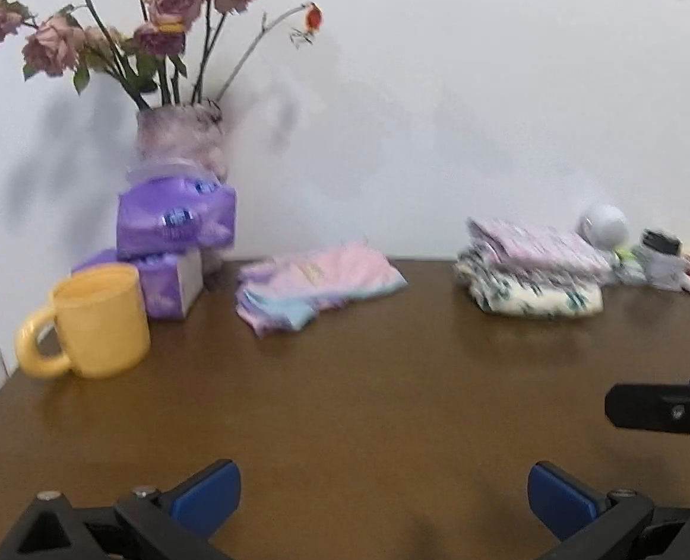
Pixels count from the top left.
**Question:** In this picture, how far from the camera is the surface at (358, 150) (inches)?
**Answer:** 26 in

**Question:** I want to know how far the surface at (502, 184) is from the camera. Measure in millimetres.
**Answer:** 692 mm

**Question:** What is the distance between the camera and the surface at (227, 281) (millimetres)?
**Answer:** 587 mm

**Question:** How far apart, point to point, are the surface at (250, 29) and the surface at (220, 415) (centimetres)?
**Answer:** 56 cm

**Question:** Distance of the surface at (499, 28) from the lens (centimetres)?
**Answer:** 60 cm

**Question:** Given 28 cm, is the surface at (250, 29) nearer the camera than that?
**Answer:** Nope

